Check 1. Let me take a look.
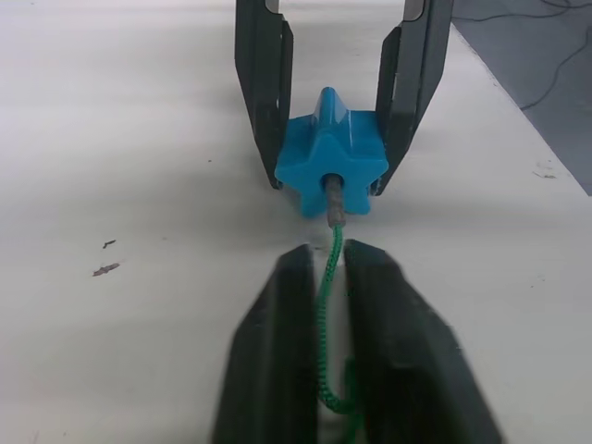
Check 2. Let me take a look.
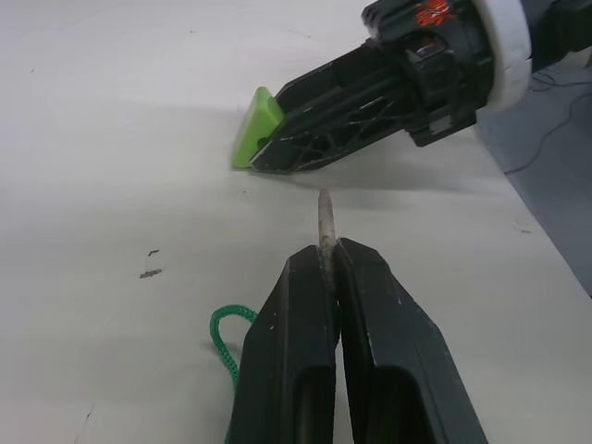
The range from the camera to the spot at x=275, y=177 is 175 mm.
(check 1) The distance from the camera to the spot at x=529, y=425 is 83 mm.
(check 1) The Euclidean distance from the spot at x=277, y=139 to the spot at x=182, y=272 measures 49 mm.
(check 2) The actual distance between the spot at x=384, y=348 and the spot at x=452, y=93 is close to 116 mm.
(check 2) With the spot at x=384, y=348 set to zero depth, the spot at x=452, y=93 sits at 80 mm.
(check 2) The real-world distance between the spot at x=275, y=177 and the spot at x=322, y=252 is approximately 87 mm.
